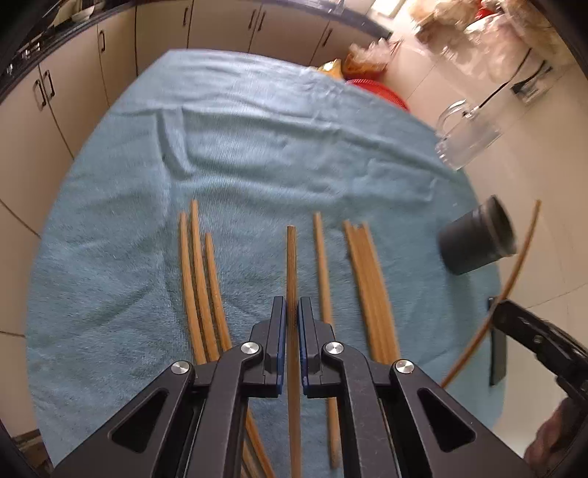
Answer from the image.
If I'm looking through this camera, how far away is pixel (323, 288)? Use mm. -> 185
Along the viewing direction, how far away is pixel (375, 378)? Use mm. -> 66
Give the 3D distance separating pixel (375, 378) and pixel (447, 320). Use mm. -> 234
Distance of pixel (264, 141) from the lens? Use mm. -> 230
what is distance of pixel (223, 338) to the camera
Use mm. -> 144
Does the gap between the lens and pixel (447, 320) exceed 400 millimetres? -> No.
